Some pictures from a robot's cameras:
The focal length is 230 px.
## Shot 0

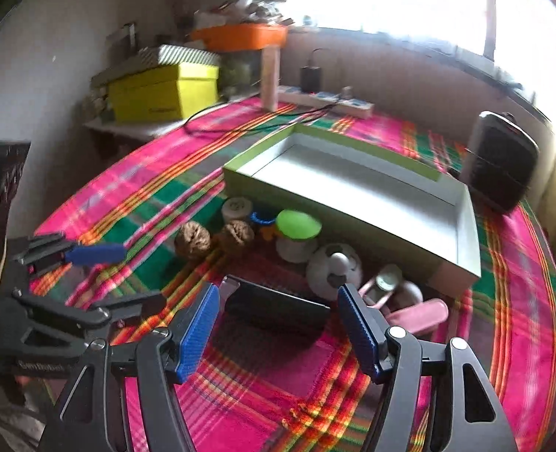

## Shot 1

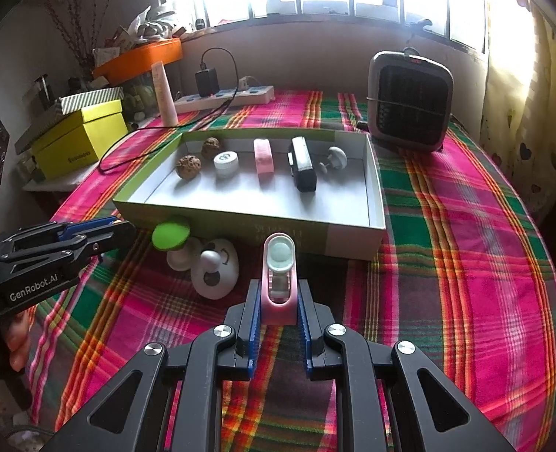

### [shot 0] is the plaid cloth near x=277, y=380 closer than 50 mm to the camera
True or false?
false

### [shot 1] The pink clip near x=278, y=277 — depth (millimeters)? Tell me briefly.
Looks like 113 mm.

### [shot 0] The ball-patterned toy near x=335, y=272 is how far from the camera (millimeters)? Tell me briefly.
Estimated at 147 mm.

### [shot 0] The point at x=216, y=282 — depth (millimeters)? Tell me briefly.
About 162 mm from the camera.

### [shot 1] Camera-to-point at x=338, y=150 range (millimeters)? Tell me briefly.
Looks like 223 mm.

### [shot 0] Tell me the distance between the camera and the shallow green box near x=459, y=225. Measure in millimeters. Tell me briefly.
Close to 195 mm.

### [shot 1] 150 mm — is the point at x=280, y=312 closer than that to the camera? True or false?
true

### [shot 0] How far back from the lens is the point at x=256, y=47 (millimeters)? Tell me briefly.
460 mm, roughly.

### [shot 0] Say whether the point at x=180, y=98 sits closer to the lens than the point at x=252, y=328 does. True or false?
false

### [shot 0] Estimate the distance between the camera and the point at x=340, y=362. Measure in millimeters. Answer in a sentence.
That's 120 mm.

